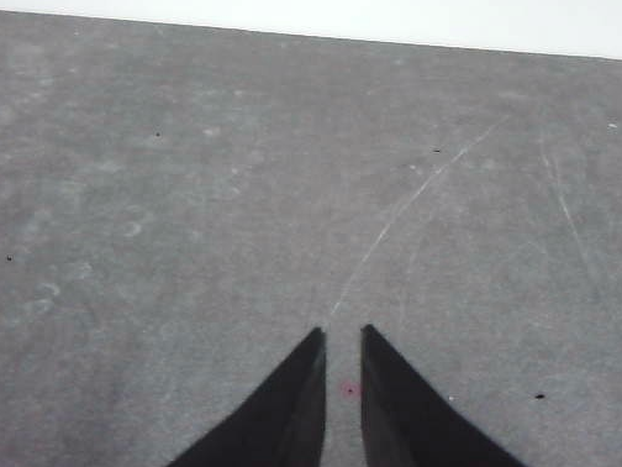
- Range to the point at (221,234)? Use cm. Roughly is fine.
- 35cm
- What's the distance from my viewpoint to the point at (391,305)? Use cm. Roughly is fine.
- 30cm
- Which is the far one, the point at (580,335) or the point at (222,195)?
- the point at (222,195)
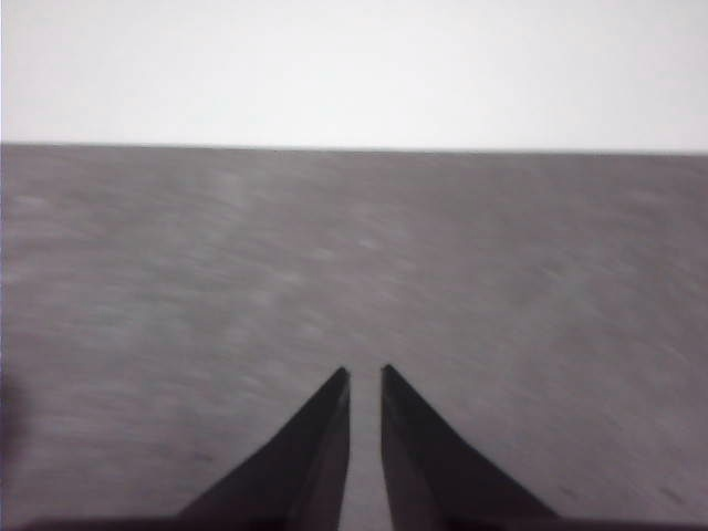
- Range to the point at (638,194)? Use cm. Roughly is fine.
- 58cm
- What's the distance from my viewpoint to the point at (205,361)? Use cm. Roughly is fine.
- 35cm
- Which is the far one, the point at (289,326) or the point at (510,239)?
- the point at (510,239)
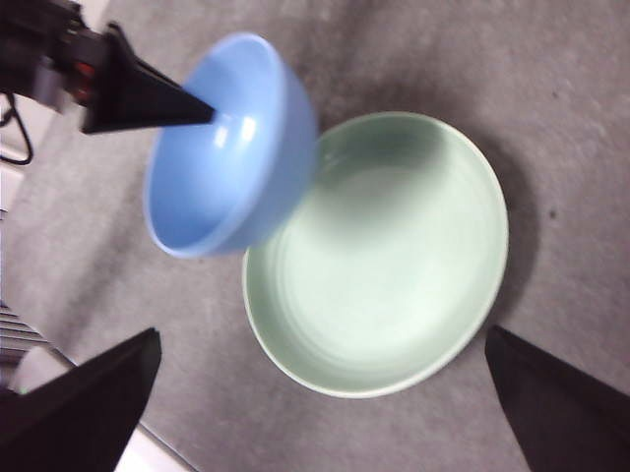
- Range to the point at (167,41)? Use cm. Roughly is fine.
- 59cm
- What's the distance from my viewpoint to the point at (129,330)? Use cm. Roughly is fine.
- 45cm
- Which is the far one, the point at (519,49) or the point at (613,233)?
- the point at (519,49)
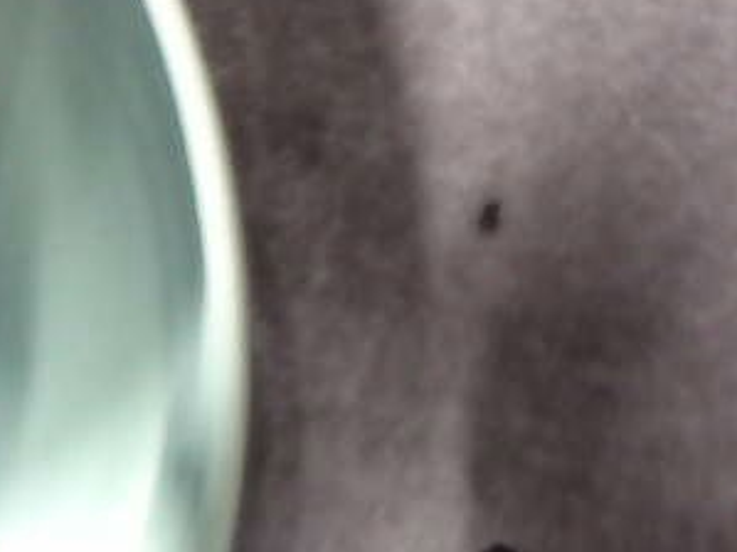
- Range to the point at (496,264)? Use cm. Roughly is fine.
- 13cm
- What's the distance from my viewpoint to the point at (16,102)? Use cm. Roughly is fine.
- 15cm
